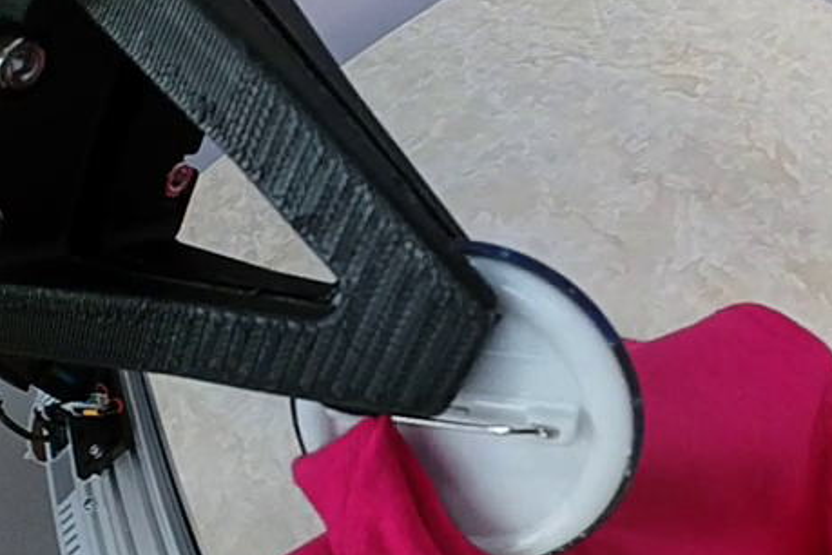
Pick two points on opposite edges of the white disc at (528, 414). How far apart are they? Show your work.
Real size ≈ 2.1 cm
Opposite edges: (463, 387), (637, 460)
Size in the image = √((637 − 463)² + (460 − 387)²) = 189 px
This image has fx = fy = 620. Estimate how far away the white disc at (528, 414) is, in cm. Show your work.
Depth = focal length × real size / size in the image = 620 × 2.1 / 189 = 6.9 cm
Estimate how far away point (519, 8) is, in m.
0.614
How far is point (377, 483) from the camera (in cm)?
6.8
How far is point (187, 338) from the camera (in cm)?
6.2
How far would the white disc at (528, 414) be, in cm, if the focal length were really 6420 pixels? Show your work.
Depth = focal length × real size / size in the image = 6420 × 2.1 / 189 = 71.3 cm
